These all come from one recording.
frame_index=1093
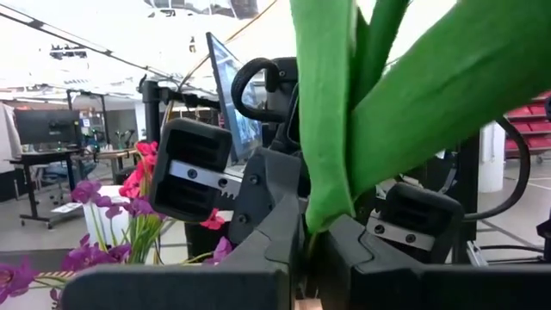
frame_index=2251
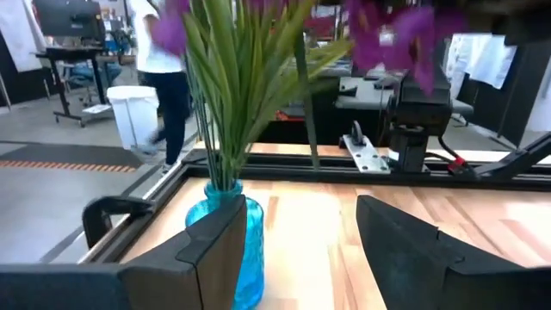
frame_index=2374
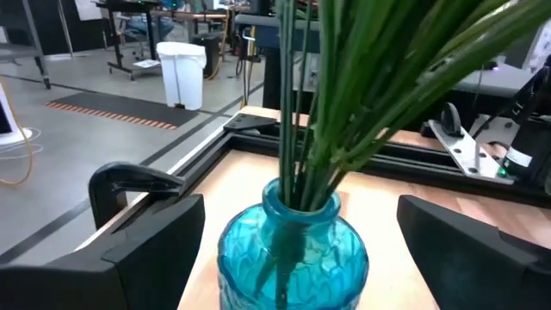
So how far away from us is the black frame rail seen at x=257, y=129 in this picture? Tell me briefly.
About 15.1in.
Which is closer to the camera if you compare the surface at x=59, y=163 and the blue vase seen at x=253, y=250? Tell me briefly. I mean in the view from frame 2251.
It looks like the blue vase seen at x=253, y=250 is nearer.
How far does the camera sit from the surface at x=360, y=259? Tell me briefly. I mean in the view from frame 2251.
The depth is 11.5in.
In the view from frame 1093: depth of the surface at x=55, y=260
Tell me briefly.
It's about 102.8in away.
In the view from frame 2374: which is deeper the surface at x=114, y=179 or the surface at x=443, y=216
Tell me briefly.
The surface at x=114, y=179 is the farther one.
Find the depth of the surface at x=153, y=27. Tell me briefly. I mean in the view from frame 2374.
Roughly 158.5in.
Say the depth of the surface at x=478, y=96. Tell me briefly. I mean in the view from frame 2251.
141.8in, roughly.
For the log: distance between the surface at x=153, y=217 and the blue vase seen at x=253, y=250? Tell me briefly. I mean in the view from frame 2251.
It's about 7.7in.
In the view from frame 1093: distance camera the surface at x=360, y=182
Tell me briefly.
The depth is 2.5in.
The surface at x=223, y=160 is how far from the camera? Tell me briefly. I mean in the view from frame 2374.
Looks like 13.2in.
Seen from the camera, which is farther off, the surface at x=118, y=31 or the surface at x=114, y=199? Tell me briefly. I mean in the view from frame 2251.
The farther one is the surface at x=118, y=31.
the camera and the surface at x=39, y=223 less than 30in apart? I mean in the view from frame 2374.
No
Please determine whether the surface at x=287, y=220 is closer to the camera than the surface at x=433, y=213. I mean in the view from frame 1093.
Yes
